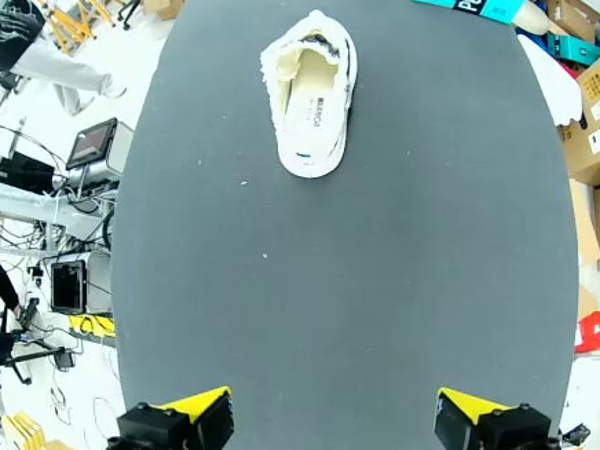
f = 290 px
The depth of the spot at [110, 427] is 105 centimetres.
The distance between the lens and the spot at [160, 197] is 37 centimetres.
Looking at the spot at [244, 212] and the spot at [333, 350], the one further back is the spot at [244, 212].
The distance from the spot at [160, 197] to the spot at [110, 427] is 156 centimetres.
